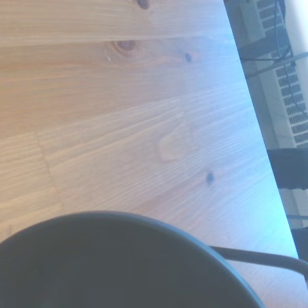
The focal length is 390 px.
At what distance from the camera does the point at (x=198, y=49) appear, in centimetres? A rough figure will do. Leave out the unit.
34
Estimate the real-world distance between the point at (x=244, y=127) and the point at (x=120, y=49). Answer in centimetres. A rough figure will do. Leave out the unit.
16
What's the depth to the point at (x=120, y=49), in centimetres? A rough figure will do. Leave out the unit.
27
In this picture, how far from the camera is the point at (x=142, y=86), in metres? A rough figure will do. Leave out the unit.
0.28
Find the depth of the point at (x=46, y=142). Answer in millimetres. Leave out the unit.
215
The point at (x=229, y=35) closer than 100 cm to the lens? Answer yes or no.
Yes.
